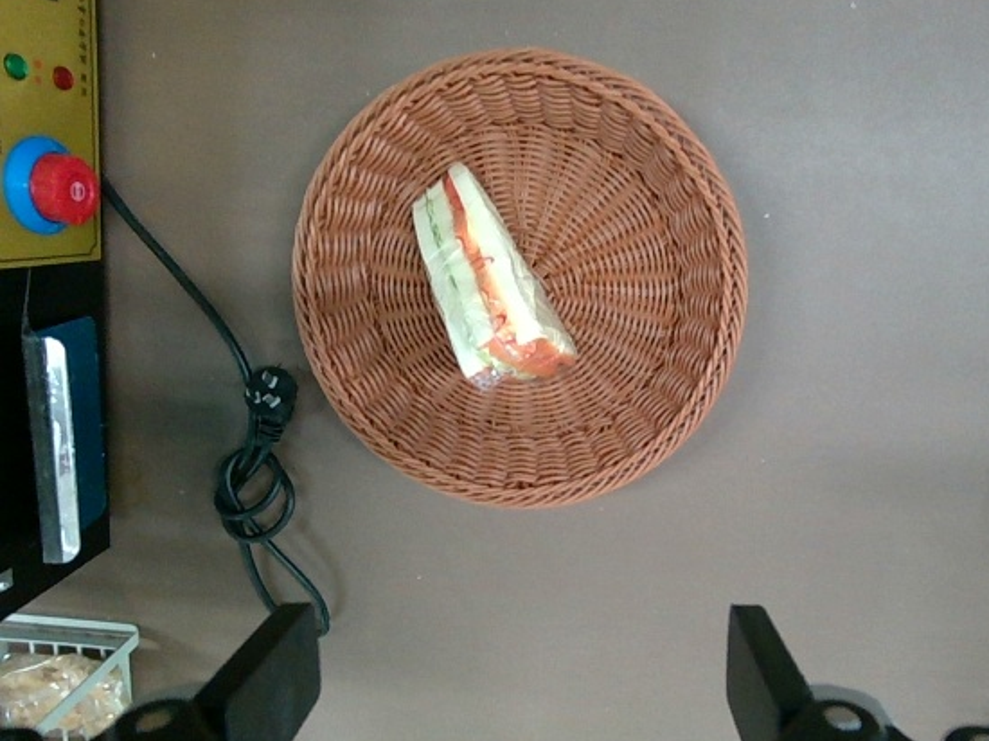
the round reddish-brown basket_width (cm): 29.2
the round reddish-brown basket camera depth (cm): 45.7
the sandwich distance to camera (cm): 40.2
the round reddish-brown basket at (x=360, y=187)–the sandwich at (x=490, y=279) distance (cm): 12.8
